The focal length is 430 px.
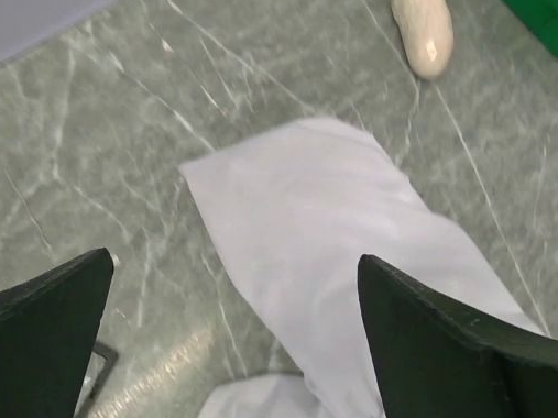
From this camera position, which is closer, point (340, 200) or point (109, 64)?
point (340, 200)

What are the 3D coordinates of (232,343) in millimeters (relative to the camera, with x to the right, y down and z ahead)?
(-43, 124, 393)

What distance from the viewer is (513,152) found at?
47.2 cm

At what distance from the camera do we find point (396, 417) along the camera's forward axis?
11.0cm

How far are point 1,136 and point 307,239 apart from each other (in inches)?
13.46

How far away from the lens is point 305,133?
436mm

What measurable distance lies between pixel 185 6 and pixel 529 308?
0.491 metres

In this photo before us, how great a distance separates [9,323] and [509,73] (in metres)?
0.553

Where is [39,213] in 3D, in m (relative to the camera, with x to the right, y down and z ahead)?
(-0.242, 0.005, 0.417)

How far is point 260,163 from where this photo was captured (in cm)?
43.1

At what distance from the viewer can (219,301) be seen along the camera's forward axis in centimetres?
40.3

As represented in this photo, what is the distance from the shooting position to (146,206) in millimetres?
427

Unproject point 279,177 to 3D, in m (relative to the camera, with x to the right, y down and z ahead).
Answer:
(-0.001, -0.032, 0.436)

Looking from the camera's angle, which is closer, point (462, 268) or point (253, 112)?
point (462, 268)

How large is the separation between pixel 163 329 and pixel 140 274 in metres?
0.057

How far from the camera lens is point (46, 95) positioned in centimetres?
45.8

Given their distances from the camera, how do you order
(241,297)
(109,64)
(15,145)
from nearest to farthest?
(241,297) < (15,145) < (109,64)

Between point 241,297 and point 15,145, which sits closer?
point 241,297

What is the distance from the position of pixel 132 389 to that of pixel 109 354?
1.49 inches

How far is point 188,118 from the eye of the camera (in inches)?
18.13

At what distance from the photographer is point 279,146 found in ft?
1.422

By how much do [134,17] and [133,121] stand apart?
0.455 feet

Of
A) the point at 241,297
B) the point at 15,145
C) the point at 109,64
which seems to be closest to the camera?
the point at 241,297
